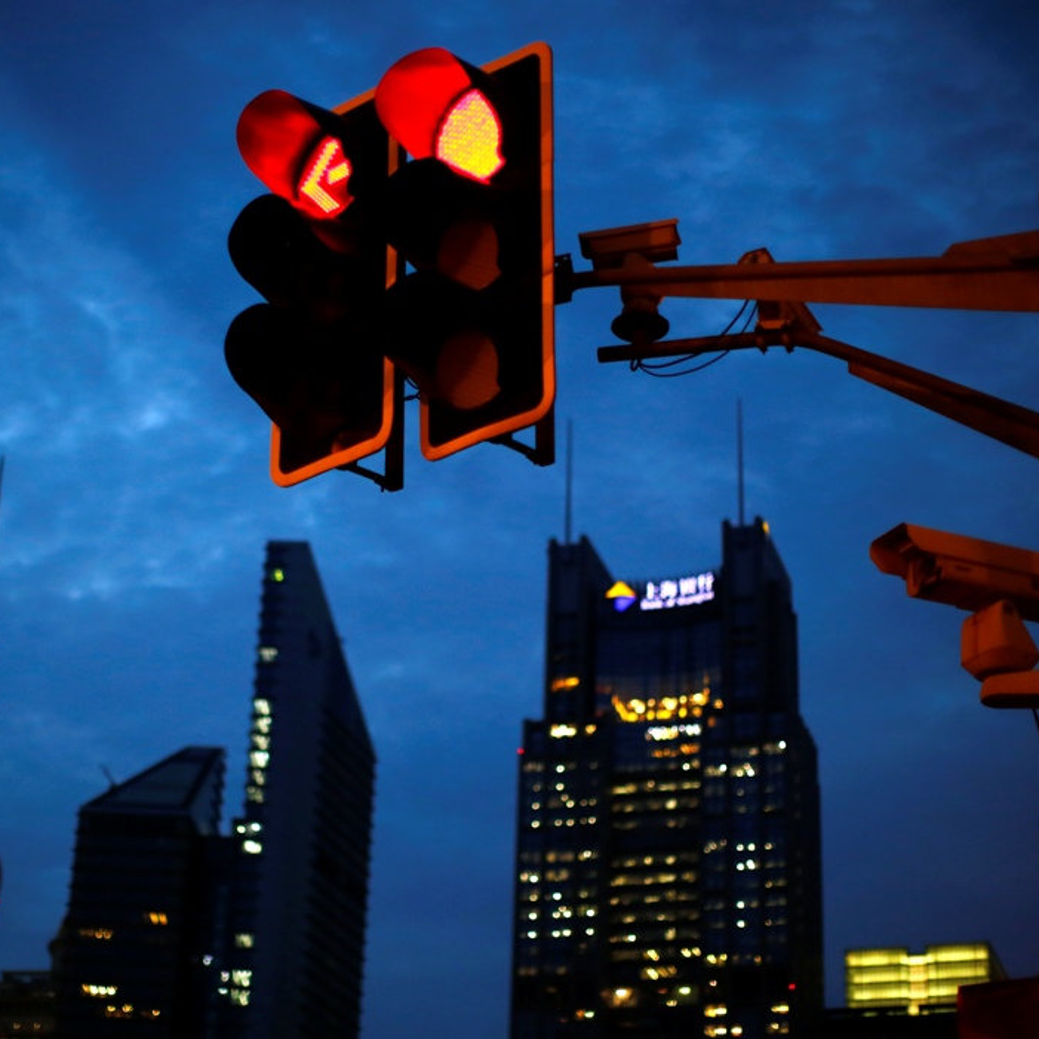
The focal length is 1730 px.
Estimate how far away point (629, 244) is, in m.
6.047
